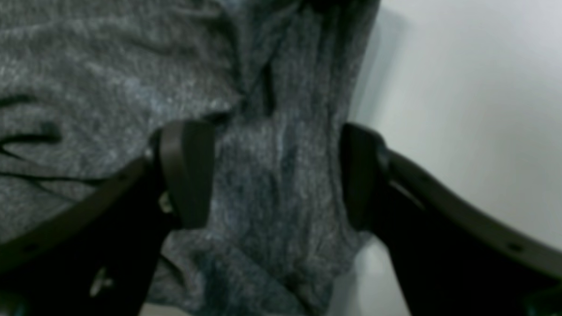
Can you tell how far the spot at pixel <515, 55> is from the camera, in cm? The camera is 10.9 centimeters from the spot at pixel <515, 55>.
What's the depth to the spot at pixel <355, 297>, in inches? 5.1 inches or so.
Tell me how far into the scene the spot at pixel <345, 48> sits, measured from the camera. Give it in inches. Roughly 3.9 inches.
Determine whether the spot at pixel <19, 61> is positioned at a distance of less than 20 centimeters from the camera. Yes.
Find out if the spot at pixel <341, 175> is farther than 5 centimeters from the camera Yes.
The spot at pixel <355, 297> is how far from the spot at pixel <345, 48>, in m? Looks like 0.116 meters.
